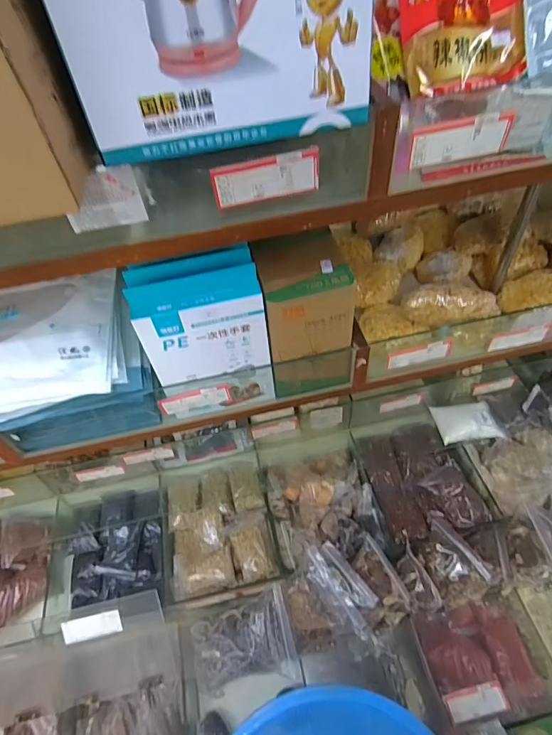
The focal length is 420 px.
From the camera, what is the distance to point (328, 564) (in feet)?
2.30

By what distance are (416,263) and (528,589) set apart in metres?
0.62

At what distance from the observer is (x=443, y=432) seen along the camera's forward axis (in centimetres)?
82.9

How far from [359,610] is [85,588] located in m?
0.50

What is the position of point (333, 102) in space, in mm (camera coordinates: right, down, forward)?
(40, -184, 294)

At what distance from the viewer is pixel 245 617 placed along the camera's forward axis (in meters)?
0.71

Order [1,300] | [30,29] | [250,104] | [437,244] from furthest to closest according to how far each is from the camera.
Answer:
[437,244] → [1,300] → [250,104] → [30,29]

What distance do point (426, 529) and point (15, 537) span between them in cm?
77.1

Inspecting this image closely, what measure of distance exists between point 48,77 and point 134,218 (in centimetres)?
12.3

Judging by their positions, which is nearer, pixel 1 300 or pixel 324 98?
pixel 324 98

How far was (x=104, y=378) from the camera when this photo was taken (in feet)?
1.59

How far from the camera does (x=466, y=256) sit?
69.9 centimetres

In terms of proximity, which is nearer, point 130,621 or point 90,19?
point 90,19

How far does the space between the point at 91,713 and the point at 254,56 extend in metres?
0.96

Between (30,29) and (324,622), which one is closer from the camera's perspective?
(30,29)

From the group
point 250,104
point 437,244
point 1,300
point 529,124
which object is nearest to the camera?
point 250,104

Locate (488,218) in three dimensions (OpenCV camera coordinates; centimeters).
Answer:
(33.5, -23.5, 67.0)

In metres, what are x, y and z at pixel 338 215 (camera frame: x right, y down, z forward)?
(0.060, -0.144, 0.402)

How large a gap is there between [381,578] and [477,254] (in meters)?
0.55

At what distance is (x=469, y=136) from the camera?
0.37 meters

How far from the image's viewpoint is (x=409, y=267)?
718 millimetres

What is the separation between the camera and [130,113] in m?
0.28

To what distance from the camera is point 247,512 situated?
32.54 inches
